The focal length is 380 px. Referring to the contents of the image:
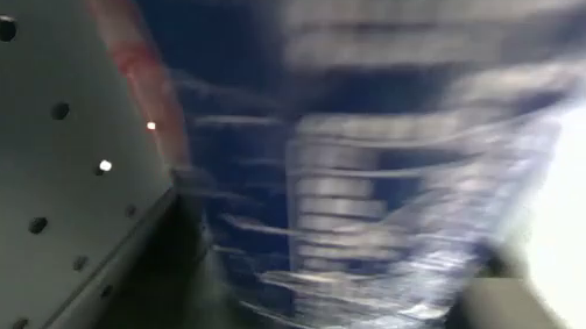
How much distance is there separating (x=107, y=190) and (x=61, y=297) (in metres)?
0.040

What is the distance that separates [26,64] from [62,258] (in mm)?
63

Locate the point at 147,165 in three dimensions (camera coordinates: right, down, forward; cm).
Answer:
(-5.4, 0.1, 14.1)

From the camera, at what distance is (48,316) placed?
12.2 cm

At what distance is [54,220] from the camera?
0.367 ft

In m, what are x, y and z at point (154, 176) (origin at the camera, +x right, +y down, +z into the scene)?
(-0.054, 0.005, 0.146)

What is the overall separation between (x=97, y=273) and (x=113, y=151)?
0.048m

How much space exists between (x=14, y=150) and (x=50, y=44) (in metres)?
0.028

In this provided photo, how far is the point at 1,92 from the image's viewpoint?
0.087 meters

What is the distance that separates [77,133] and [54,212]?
2.5 cm

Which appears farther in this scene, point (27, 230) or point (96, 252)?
point (96, 252)

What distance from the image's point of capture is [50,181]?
10.6 centimetres

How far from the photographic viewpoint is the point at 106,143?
12.0 cm

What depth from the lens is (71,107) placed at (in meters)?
0.104

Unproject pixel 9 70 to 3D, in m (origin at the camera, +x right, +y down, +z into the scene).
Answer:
(-0.066, -0.022, 0.087)

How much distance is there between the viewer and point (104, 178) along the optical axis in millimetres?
124

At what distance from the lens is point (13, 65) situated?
0.087 metres

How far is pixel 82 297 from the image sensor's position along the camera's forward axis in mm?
133
